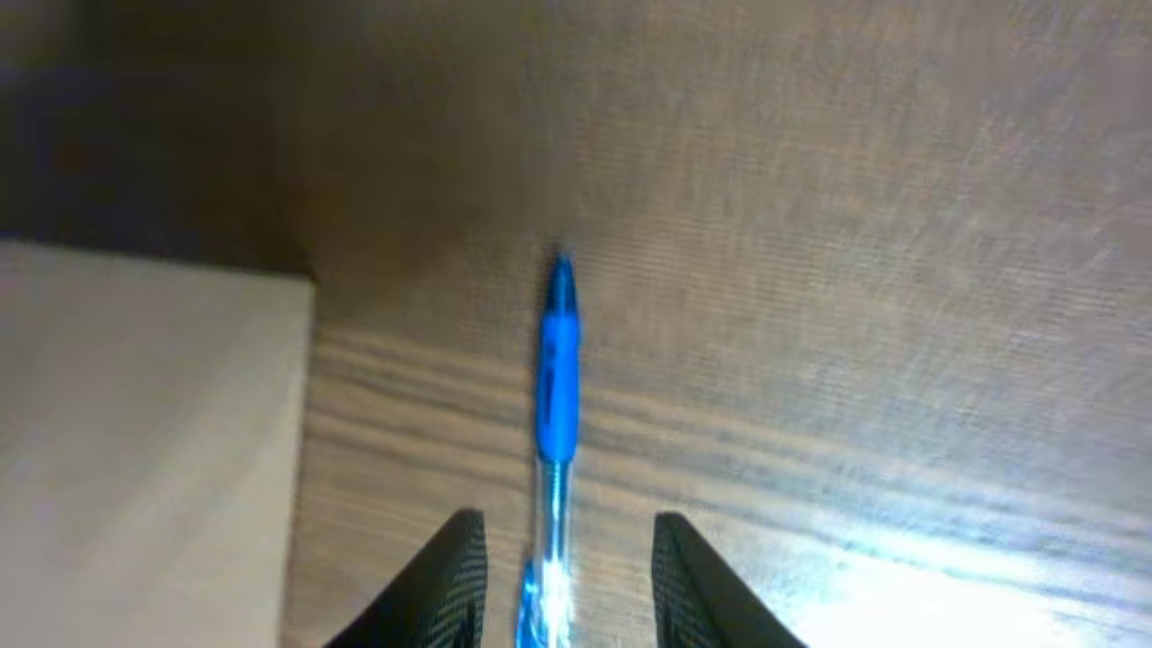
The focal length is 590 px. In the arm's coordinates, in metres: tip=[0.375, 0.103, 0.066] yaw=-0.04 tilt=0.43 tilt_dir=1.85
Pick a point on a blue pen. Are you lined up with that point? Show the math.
Blue pen: at (560, 380)
Spot straight below the gripper: (609, 438)
Offset right in the picture ≈ -0.013 m
Offset up in the picture ≈ 0.018 m
Picture right, in the arm's axes = (cos(yaw), sin(yaw)) = (cos(-0.04), sin(-0.04)) = (0.999, -0.040)
Picture up, in the arm's axes = (-sin(yaw), cos(yaw)) = (0.040, 0.999)
Move = offset right × picture right + offset up × picture up = -0.013 × (0.999, -0.040) + 0.018 × (0.040, 0.999) = (-0.012, 0.019) m
Target = tip + move = (0.375, 0.103) + (-0.012, 0.019) = (0.363, 0.122) m
Length of the move = √((-0.012)² + 0.019²) = 0.022 m
Lined up (within 0.02 m)? 0.022 ≥ 0.02, so no
